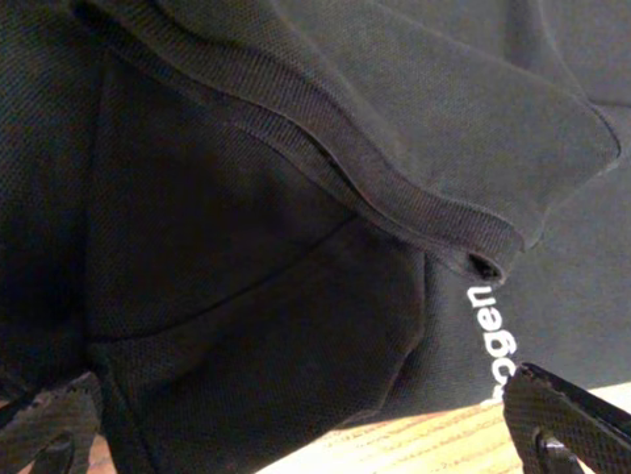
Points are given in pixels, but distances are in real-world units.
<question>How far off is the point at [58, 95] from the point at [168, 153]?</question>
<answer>approx. 3 cm</answer>
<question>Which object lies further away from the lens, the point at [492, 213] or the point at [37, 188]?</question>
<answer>the point at [492, 213]</answer>
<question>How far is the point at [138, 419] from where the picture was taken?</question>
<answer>approx. 10 cm</answer>
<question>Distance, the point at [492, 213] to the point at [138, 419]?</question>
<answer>approx. 10 cm</answer>
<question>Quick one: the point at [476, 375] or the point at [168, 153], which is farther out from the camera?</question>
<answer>the point at [476, 375]</answer>
